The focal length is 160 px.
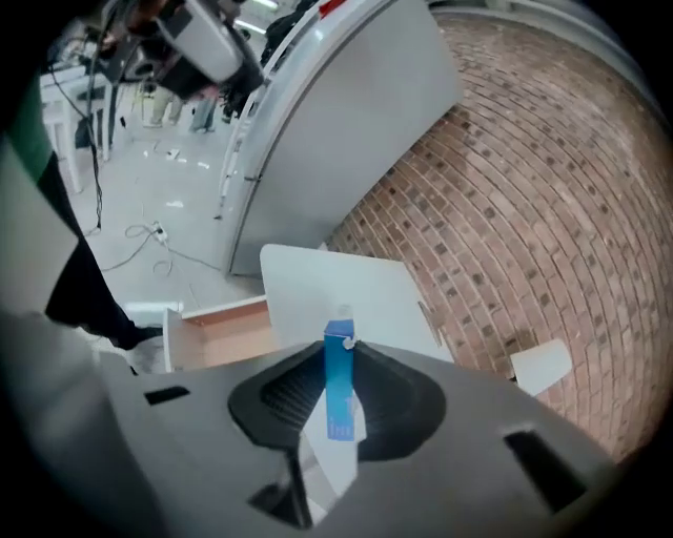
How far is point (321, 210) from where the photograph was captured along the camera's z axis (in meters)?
0.739

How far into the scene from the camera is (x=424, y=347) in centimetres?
41.1

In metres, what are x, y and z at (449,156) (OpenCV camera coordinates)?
(0.473, -0.459, 0.519)

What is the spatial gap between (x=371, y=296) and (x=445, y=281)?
0.371 meters

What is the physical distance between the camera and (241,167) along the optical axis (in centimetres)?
51.9

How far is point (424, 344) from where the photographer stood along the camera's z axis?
42.1 cm

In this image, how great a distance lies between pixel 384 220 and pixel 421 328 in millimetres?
521

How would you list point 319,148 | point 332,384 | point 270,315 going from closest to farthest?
point 332,384
point 270,315
point 319,148

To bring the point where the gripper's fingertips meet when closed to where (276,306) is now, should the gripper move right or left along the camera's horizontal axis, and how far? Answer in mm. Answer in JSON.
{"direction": "left", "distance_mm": 88}

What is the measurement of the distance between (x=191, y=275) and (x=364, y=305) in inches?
38.95

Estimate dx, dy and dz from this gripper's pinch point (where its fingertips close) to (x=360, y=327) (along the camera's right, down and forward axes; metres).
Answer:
(0.050, 0.078, 0.201)

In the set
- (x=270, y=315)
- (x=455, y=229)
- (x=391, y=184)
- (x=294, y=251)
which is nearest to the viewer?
(x=270, y=315)

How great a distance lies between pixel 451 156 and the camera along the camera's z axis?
514 millimetres

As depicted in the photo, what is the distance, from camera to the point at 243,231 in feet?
2.122

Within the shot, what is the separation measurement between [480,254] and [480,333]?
0.290 meters

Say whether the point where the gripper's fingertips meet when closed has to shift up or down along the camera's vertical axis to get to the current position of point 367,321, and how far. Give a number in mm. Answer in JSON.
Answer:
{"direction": "down", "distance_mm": 74}

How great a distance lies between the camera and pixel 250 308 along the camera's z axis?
369 millimetres

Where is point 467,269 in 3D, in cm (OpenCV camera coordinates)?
(47.7, 2.4, 49.4)

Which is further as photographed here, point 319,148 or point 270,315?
point 319,148

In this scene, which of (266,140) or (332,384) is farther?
(266,140)

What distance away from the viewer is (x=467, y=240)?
496mm

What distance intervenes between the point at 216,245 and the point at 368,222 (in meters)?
1.001

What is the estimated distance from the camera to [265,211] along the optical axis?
24.02 inches

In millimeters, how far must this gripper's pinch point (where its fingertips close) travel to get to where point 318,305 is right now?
174

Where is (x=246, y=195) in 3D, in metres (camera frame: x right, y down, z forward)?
(-0.342, -0.249, 0.513)

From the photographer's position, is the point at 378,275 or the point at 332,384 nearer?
the point at 332,384

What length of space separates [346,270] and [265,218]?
0.469 metres
